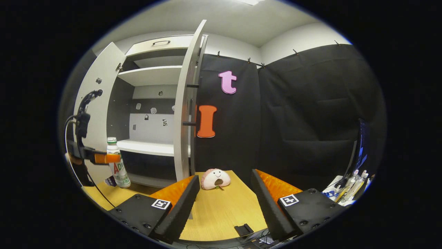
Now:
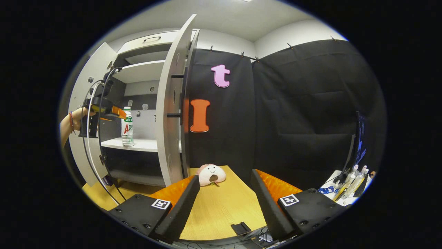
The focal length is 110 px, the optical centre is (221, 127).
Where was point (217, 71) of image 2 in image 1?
[224, 77]
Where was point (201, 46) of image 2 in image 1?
[208, 51]
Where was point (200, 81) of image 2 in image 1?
[208, 87]
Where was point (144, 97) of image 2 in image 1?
[153, 101]
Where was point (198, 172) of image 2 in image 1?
[203, 176]
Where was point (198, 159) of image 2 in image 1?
[203, 163]
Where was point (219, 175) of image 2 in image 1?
[224, 180]
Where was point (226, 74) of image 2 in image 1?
[232, 81]
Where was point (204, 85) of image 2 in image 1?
[211, 91]
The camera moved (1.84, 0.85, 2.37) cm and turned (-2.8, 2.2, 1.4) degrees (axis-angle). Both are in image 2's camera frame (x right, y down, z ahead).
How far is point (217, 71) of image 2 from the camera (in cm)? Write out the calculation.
Same point in image 1: (224, 77)
Lens distortion: too large to triangulate
Depth by eye ~ 101.5 cm
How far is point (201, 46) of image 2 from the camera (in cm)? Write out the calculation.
Same point in image 1: (208, 51)
Lens distortion: too large to triangulate
Depth by eye ~ 104.6 cm
